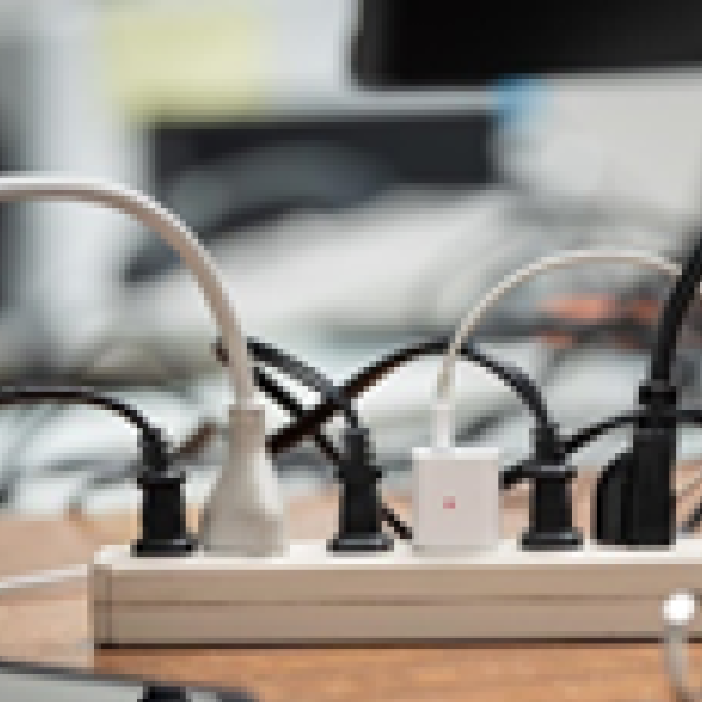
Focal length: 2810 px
**The power strip at pixel [513, 590] — depth in m? Answer in a sentence.**
It's roughly 0.960 m from the lens.

**What depth would a depth sensor at the camera report for the black plug at pixel [641, 478] in m? Answer in a sentence.**
The black plug at pixel [641, 478] sits about 0.980 m away.

**Need the closer of the spot at [521, 9] and the spot at [154, 638] to the camera. Tell me briefly.**
The spot at [154, 638], it seems.

